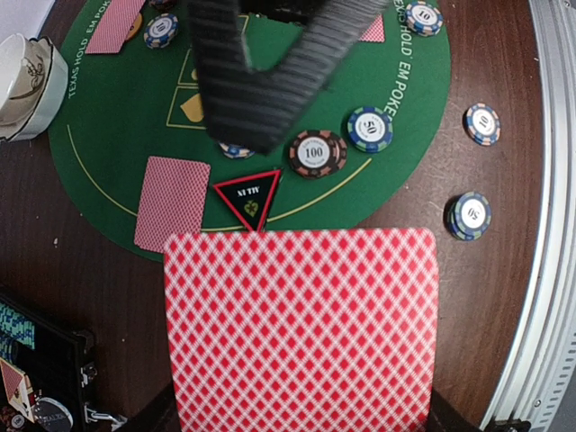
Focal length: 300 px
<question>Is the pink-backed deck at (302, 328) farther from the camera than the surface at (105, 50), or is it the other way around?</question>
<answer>surface at (105, 50)</answer>
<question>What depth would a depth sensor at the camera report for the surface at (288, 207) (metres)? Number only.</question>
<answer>0.261</answer>
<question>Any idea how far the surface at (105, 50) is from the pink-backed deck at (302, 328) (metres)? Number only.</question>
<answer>0.383</answer>
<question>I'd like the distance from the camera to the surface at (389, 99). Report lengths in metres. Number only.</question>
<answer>0.256</answer>
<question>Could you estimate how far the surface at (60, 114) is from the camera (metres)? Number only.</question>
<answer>0.276</answer>
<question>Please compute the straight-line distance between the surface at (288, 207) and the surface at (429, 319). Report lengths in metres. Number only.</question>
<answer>0.206</answer>
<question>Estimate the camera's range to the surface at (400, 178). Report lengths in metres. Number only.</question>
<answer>0.256</answer>
